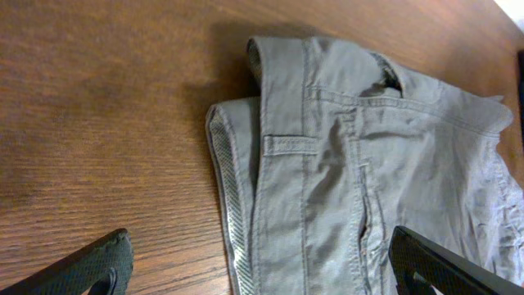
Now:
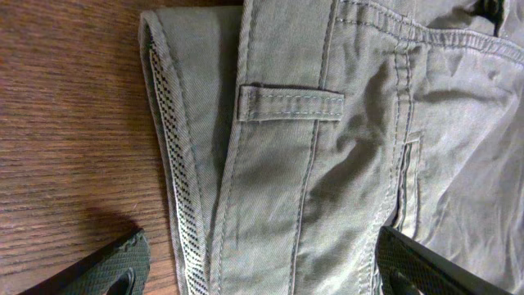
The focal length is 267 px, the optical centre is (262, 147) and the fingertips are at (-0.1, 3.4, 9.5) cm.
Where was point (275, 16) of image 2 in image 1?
[276, 100]
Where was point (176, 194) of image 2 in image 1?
[227, 205]
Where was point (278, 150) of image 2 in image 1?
[285, 172]
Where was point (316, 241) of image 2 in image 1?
[316, 234]
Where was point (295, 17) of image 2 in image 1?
[286, 99]
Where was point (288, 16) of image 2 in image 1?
[282, 99]
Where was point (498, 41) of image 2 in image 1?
[404, 100]
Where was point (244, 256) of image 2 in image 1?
[272, 246]
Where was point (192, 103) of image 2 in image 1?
[240, 147]
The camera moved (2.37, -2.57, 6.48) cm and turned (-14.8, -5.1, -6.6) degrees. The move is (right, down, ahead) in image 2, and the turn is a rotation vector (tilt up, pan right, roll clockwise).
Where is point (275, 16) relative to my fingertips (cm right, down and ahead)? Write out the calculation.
Match in image 1: (276, 100)
Lens distortion: small
Without the rotation = (276, 100) rotated by (14.8, 5.1, 6.6) degrees = (312, 27)
Disparity in x = 312 - 275 = 37 px
Pixels from centre = 312 - 262 = 50 px
Depth = (focal length × move right - pixels from centre × move ahead) / disparity = (267 × 2.37 - 50 × 6.48) / 37 = (632.79 - 324) / 37 = 308.79 / 37 = 8.3 cm
Right of the camera = (x - centre x) × depth / focal length = (275 - 262) × 8.3 / 267 = 0.4 cm
Down from the camera = (y - centre y) × depth / focal length = (16 - 147) × 8.3 / 267 = -4.1 cm
Offset = (right, down, depth) - fingertips = (0.4, -4.1, 8.3) - (-0.1, 3.4, 9.5) = (0.5, -7.5, -1.2) cm
Between the fingers? no
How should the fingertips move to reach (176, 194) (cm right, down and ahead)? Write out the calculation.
Match in image 1: (227, 205)
Lens distortion: small
Without the rotation = (227, 205) rotated by (14.8, 5.1, 6.6) degrees = (249, 132)
Disparity in x = 249 - 176 = 73 px
Pixels from centre = 249 - 262 = -13 px
Depth = (focal length × move right - pixels from centre × move ahead) / disparity = (267 × 2.37 - (-13) × 6.48) / 73 = (632.79 - (-84.24)) / 73 = 717.03 / 73 = 9.8 cm
Right of the camera = (x - centre x) × depth / focal length = (176 - 262) × 9.8 / 267 = -3.2 cm
Down from the camera = (y - centre y) × depth / focal length = (194 - 147) × 9.8 / 267 = 1.7 cm
Offset = (right, down, depth) - fingertips = (-3.2, 1.7, 9.8) - (-0.1, 3.4, 9.5) = (-3.1, -1.7, 0.3) cm
Between the fingers? maybe
